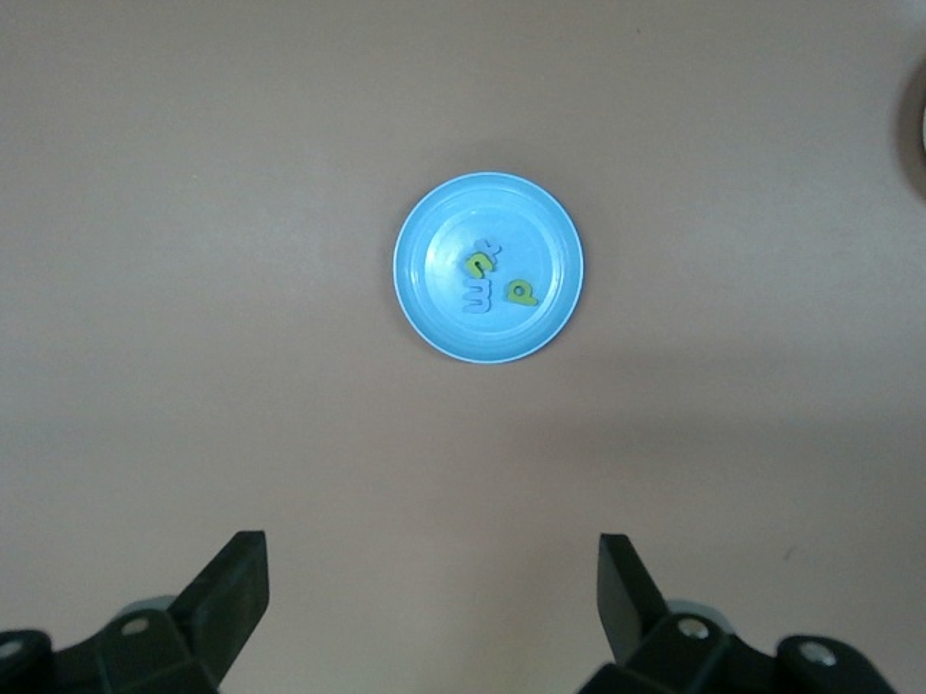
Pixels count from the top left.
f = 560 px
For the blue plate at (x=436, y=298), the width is 0.20 meters.
